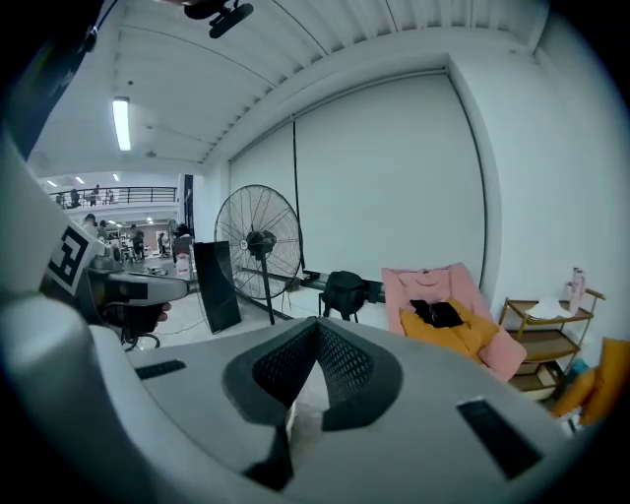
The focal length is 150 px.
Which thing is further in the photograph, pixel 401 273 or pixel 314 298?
pixel 314 298

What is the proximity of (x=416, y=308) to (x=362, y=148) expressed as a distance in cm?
142.2

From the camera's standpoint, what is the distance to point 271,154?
1.99 meters

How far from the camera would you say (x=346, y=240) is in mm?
1469

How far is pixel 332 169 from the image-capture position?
4.816ft

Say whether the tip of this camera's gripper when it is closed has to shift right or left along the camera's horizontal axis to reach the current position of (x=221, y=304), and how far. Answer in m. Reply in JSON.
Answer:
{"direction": "left", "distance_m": 1.160}

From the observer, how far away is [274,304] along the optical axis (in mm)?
1928

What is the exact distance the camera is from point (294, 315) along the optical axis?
1717 mm

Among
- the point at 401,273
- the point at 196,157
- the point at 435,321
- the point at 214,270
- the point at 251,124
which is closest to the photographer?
the point at 435,321

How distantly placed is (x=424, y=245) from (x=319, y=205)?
111.5 cm

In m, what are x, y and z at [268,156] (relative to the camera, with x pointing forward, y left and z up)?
(2.031, 0.747, 1.366)

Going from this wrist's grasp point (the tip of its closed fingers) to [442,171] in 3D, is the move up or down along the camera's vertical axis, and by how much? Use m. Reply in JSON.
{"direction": "up", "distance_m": 0.639}

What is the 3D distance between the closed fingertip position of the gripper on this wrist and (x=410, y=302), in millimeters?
959

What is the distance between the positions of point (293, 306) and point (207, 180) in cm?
381.0

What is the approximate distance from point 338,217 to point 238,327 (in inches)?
73.23

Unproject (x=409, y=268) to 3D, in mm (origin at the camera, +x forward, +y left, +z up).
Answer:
(1159, -808, -211)

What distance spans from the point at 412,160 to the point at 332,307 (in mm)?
1518

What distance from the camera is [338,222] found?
59.27 inches

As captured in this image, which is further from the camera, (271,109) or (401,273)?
(271,109)

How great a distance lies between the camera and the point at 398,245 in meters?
1.20

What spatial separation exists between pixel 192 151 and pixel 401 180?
13.797ft

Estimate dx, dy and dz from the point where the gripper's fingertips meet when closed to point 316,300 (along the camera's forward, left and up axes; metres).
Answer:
(1.518, -0.007, -0.595)

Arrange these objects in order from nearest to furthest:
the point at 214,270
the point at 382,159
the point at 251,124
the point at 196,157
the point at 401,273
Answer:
the point at 401,273 → the point at 382,159 → the point at 214,270 → the point at 251,124 → the point at 196,157

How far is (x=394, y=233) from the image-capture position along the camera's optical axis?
1.21 m

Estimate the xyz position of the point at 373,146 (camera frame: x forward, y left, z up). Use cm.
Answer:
(119.4, -53.8, 92.5)

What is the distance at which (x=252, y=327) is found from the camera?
1679 mm

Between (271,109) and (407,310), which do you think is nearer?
(407,310)
